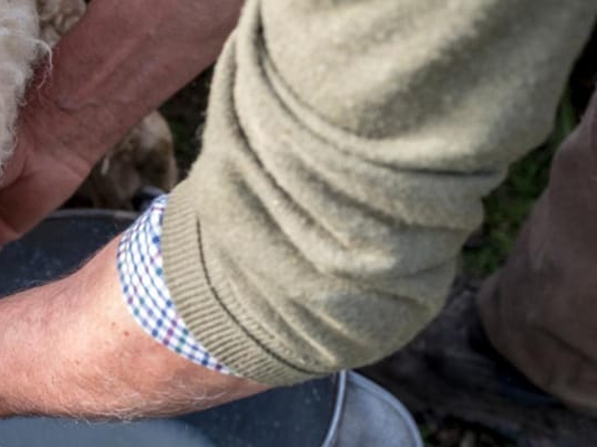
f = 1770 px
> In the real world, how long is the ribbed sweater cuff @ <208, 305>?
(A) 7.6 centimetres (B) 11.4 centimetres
(B)
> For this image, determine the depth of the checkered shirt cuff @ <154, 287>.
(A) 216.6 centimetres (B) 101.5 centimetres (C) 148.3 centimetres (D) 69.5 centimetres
(B)
